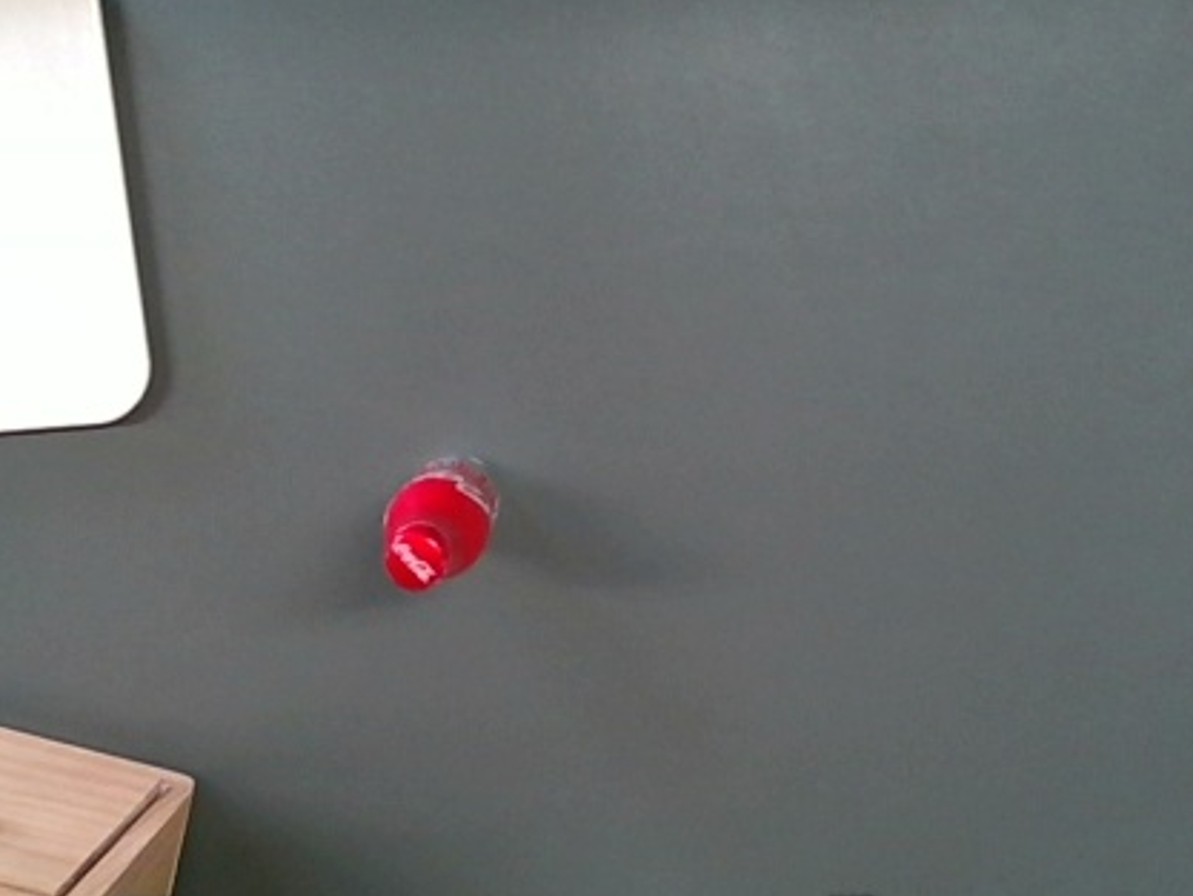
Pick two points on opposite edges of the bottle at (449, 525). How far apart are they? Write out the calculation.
Physical span ≈ 5.3 cm
Endpoints: (384, 525), (490, 525)
Span in pixels = 490 − 384 = 106 px
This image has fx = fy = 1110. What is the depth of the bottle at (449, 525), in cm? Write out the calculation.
Depth = focal length × physical span ÷ span in pixels = 1110 × 5.3 ÷ 106 = 55.5 cm
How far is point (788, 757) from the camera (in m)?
0.682
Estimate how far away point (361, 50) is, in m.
0.604
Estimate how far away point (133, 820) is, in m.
0.602
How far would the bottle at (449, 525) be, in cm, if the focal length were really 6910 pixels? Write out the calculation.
Depth = focal length × physical span ÷ span in pixels = 6910 × 5.3 ÷ 106 = 345.5 cm
